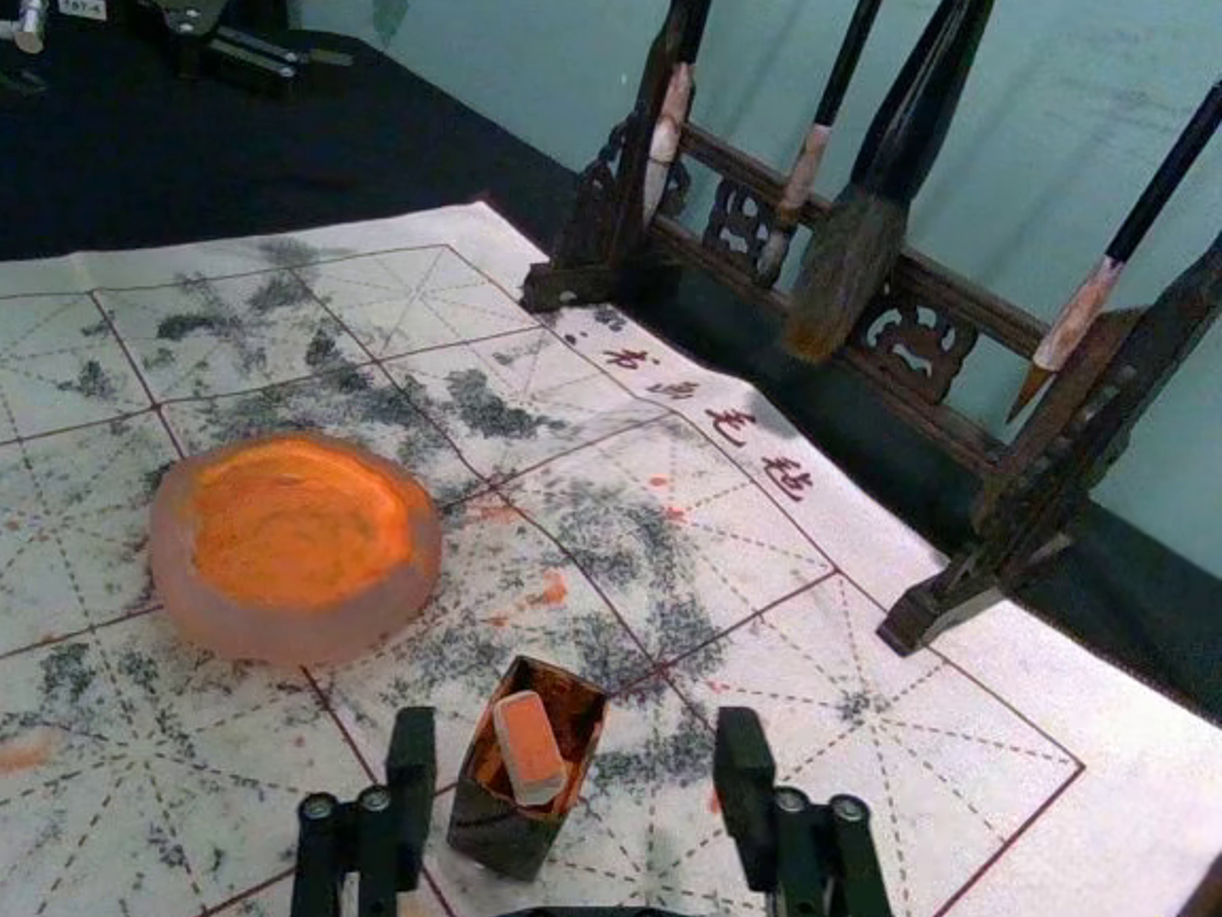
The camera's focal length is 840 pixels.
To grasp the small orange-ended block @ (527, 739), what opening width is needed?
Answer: 1.1 cm
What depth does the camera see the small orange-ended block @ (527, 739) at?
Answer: 17.0 cm
